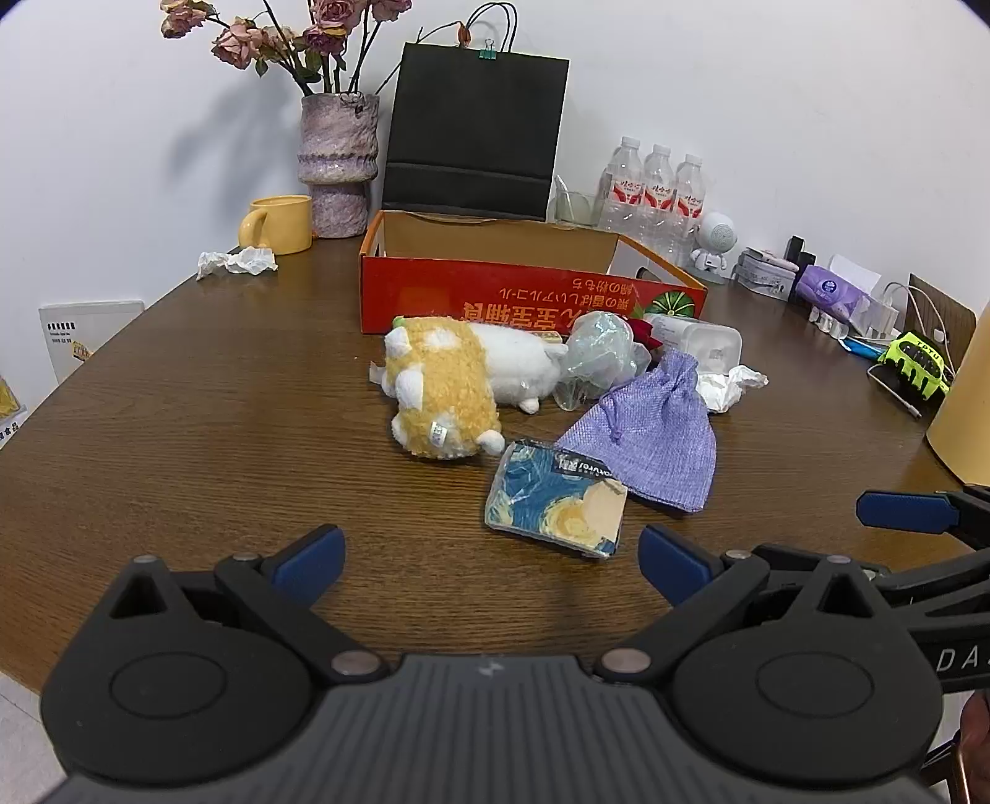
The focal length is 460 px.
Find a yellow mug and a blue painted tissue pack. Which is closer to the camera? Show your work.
Yellow mug: at (278, 225), depth ≈ 55.1 cm
Blue painted tissue pack: at (557, 501), depth ≈ 22.0 cm
Depths: 22.0 < 55.1
Answer: blue painted tissue pack
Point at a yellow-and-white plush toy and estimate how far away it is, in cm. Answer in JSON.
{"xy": [446, 384], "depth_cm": 23.7}
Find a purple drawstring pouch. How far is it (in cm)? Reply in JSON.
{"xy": [650, 433], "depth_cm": 29.7}
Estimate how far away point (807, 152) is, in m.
0.683
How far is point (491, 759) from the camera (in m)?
0.041
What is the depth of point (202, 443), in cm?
24.4
